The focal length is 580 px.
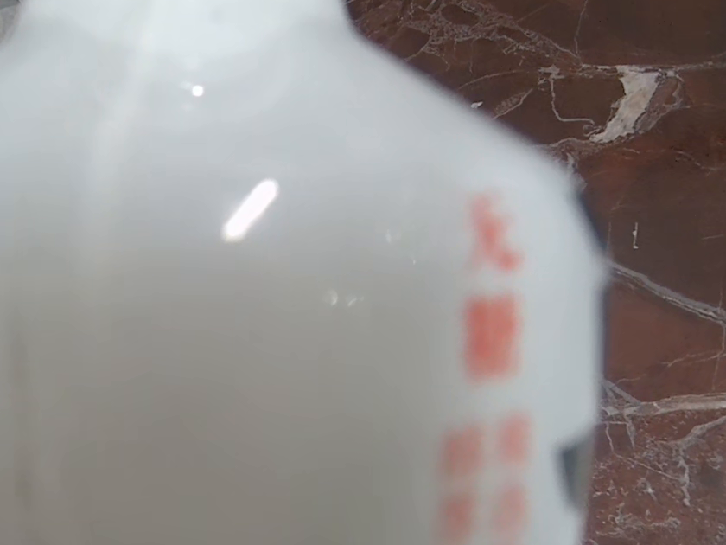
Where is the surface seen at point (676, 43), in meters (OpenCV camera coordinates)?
(0.192, -0.135, 0.468)

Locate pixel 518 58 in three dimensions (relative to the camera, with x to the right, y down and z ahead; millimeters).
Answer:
(105, -145, 500)

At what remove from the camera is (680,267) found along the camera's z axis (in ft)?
1.230

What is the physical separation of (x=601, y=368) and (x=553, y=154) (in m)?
0.149

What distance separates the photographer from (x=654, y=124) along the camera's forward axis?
0.435 meters

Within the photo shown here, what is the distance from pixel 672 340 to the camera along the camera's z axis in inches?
13.90

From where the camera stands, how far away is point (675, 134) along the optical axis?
1.399 feet

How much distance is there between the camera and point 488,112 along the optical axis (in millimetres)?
478

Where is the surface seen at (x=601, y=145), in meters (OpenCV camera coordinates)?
(0.142, -0.071, 0.435)

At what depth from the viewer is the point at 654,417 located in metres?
0.332

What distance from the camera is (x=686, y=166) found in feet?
1.352

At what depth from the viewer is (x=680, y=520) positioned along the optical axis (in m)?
0.303

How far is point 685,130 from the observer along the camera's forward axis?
426 mm
